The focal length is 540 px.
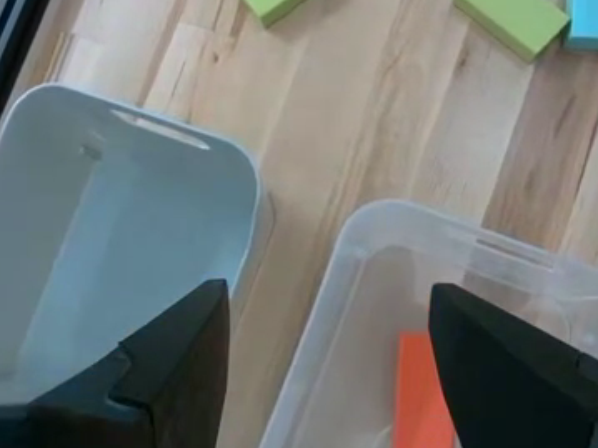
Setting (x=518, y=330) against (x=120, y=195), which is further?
(x=120, y=195)

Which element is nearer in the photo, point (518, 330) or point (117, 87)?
point (518, 330)

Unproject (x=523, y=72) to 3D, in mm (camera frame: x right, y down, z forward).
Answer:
(133, -90, 318)

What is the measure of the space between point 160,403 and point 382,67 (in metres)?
0.30

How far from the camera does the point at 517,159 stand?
312 mm

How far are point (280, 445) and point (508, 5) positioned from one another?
0.939ft

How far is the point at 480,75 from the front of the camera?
32.1cm

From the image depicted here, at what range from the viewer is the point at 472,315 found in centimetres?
8.8

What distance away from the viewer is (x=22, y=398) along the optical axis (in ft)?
1.09

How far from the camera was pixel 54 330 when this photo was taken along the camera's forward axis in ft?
1.10

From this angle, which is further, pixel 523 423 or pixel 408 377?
pixel 408 377

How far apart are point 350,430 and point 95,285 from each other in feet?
0.58

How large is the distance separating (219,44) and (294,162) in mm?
94

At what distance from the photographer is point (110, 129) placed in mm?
304

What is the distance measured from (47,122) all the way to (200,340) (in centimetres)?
25.4

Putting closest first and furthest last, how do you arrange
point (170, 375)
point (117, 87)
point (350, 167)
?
point (170, 375), point (350, 167), point (117, 87)

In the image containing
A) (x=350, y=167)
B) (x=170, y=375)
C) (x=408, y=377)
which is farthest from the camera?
(x=350, y=167)

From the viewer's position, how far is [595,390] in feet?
0.21

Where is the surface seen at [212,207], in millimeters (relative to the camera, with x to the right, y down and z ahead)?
(-53, -10, 331)

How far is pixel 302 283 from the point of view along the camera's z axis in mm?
322

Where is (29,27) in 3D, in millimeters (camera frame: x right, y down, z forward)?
(-186, -135, 366)

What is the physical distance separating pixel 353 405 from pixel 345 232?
0.404 ft

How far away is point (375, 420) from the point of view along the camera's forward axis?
0.31 metres
